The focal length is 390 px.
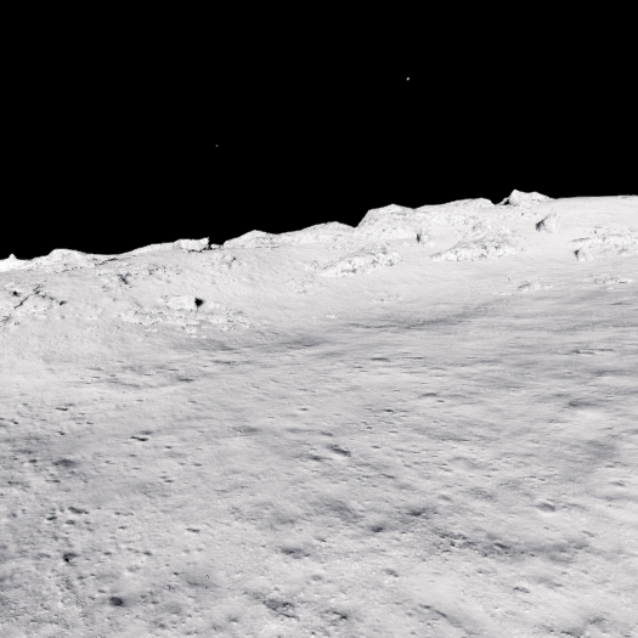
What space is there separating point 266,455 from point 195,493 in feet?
9.28

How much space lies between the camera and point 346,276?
48.4 meters

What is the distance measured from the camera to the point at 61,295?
3569 centimetres

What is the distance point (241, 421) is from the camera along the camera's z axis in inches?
651

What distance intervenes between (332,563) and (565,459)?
343 inches

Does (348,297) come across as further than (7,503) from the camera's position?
Yes

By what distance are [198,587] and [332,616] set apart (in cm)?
314

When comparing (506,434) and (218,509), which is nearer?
(218,509)

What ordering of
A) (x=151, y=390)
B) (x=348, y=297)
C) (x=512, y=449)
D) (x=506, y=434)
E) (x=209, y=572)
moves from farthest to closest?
(x=348, y=297)
(x=151, y=390)
(x=506, y=434)
(x=512, y=449)
(x=209, y=572)

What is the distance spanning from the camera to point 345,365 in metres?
22.7

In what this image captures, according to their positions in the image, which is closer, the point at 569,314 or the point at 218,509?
the point at 218,509

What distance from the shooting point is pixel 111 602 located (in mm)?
8361

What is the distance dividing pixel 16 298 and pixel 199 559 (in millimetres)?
34911

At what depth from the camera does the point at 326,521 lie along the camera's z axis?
10.6 metres

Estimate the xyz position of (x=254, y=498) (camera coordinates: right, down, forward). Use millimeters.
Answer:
(-1947, 5467, 11558)

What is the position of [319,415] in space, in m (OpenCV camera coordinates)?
(0.01, 4.21, 16.74)

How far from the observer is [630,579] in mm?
8531

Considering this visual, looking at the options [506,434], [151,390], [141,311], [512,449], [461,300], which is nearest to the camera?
[512,449]

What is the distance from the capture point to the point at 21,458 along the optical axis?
569 inches

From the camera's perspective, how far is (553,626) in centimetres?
758

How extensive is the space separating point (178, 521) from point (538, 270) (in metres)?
48.5

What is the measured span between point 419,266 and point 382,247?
8.02 m

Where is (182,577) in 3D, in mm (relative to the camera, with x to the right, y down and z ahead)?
(-3216, 6136, 8958)
